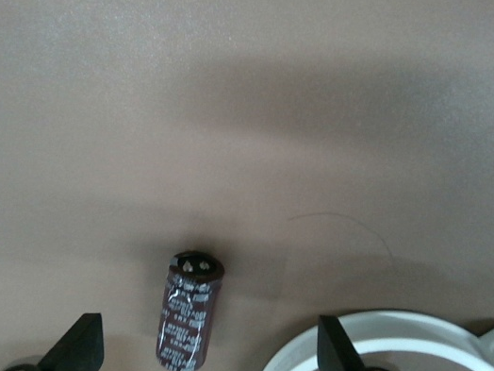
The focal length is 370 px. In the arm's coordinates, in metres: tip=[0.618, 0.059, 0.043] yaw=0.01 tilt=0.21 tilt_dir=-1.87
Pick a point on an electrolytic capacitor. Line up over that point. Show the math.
Electrolytic capacitor: pixel (189, 311)
Spot straight below the gripper: (216, 302)
Error right in the image ≈ -0.014 m
Error up in the image ≈ -0.003 m
Image right, in the arm's axes = (cos(yaw), sin(yaw)) = (cos(0.01), sin(0.01)) = (1.000, 0.010)
Image up, in the arm's axes = (-sin(yaw), cos(yaw)) = (-0.010, 1.000)
Move = error right · image right + error up · image up = -0.014 · (1.000, 0.010) + (-0.003) · (-0.010, 1.000) = (-0.014, -0.003) m
Goal = tip + move = (0.618, 0.059) + (-0.014, -0.003) = (0.604, 0.056) m
Length of the move = √((-0.014)² + (-0.003)²) = 0.014 m
Lined up to begin with (within 0.02 m)? 0.014 < 0.02, so yes
